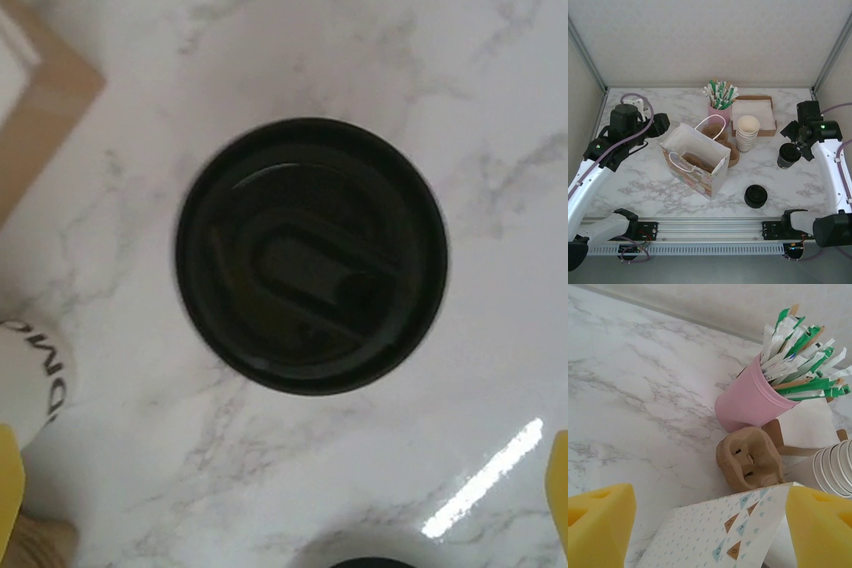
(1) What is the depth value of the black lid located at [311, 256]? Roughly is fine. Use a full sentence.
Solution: The depth at the black lid located at [311, 256] is 17 centimetres.
